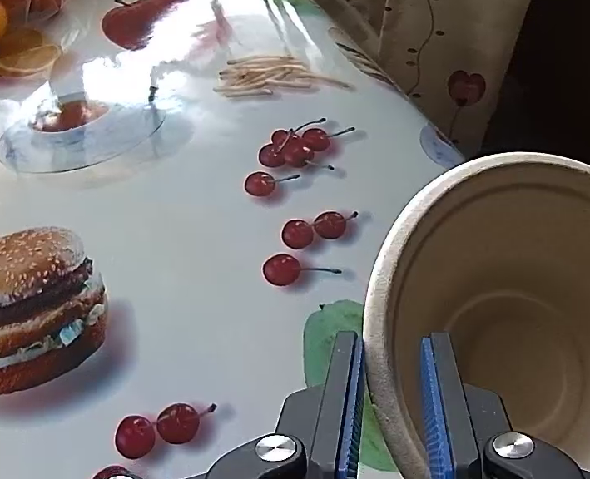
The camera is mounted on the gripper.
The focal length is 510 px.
<question>Depth of the beige paper bowl at x=549, y=318 from the viewer in centimetres? Roughly is fine.</question>
<answer>about 18 cm</answer>
<question>Is the camera more than 47 cm away from pixel x=112, y=382? Reply YES or NO.</question>
<answer>NO</answer>
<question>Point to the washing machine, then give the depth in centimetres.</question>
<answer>washing machine not found</answer>
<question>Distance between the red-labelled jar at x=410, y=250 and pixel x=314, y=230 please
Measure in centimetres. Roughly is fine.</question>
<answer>not visible</answer>
<question>Point to the table.</question>
<answer>x=191, y=276</answer>
